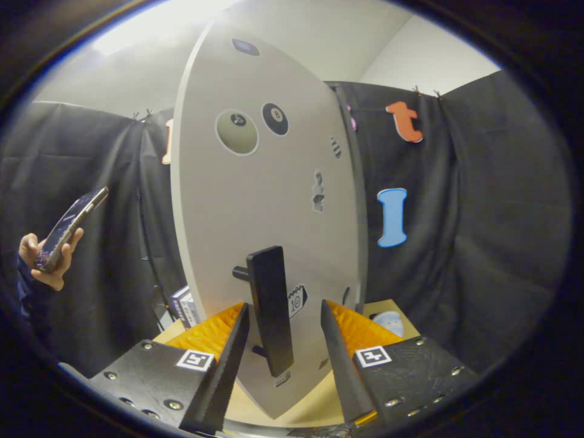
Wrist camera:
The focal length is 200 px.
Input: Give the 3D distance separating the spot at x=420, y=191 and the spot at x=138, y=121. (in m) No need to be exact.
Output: 1.47
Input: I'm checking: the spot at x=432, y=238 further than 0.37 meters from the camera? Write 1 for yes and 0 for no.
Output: 1
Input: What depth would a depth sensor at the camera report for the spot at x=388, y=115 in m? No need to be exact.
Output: 0.71
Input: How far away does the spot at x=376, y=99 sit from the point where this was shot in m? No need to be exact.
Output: 0.70
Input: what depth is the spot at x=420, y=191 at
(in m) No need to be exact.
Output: 0.80
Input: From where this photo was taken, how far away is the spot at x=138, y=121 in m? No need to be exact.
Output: 0.67
